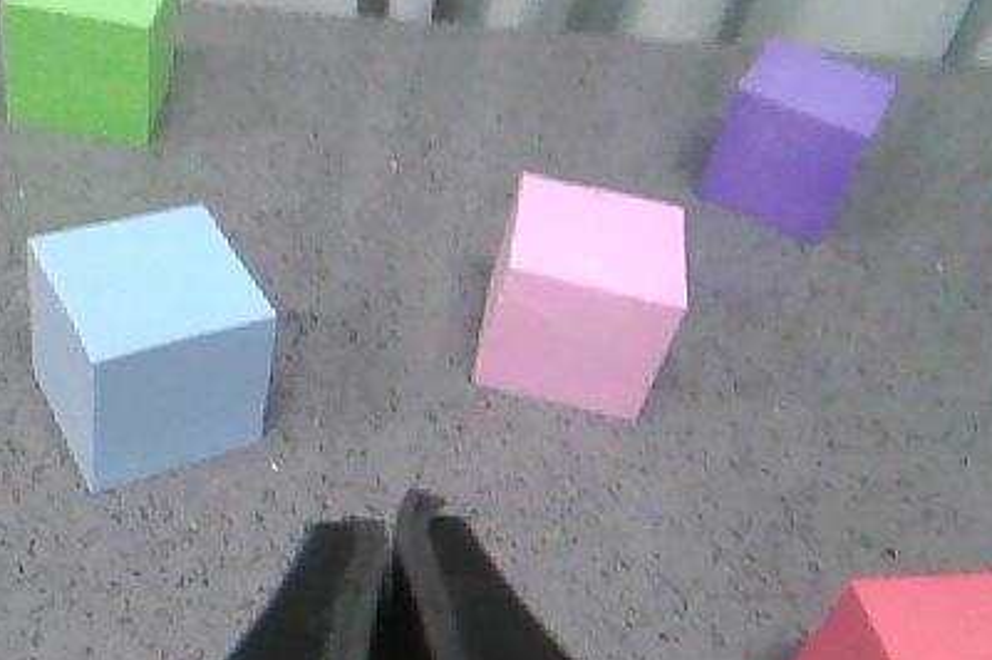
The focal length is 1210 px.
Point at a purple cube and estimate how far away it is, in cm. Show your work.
Location: (807, 112)
Edges: (759, 216), (831, 58)
Size in pixels = √((831 - 759)² + (216 - 58)²) = 174 px
Actual size ≈ 7.8 cm
Distance from the camera = focal length · actual size / size in pixels = 1210 · 7.8 / 174 = 54.2 cm
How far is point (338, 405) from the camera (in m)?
0.434
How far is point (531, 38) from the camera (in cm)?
66.1
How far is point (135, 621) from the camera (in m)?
0.357
